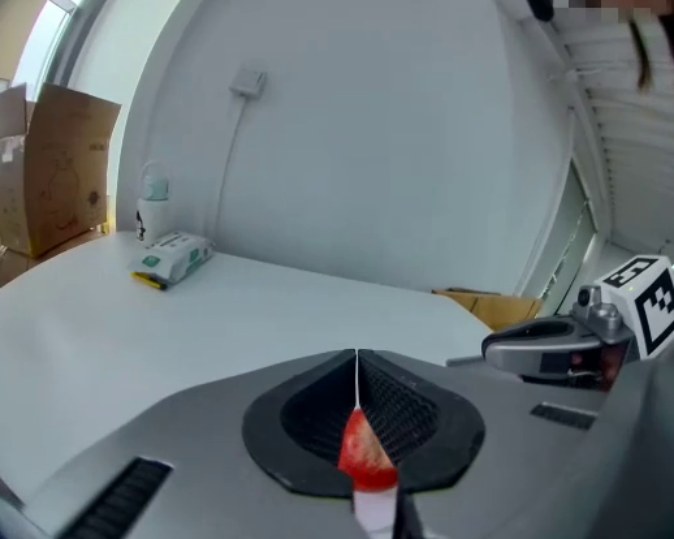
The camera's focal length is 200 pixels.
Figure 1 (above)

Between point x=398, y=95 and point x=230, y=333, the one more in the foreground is point x=230, y=333.
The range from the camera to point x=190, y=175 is 49.4 cm.
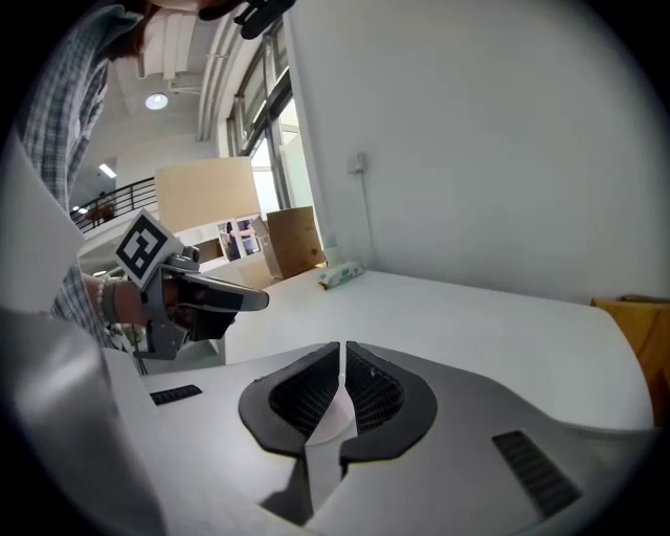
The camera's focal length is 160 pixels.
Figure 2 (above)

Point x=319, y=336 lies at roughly 35.0 cm from the camera.
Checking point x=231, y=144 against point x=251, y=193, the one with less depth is point x=251, y=193.
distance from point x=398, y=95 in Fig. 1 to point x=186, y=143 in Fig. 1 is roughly 70.5 cm
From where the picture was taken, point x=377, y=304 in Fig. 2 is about 43.4 cm away.
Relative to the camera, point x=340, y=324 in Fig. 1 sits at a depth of 40.0 cm.
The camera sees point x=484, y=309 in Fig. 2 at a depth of 28.7 cm.
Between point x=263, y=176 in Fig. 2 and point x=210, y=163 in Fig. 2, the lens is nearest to point x=210, y=163 in Fig. 2.
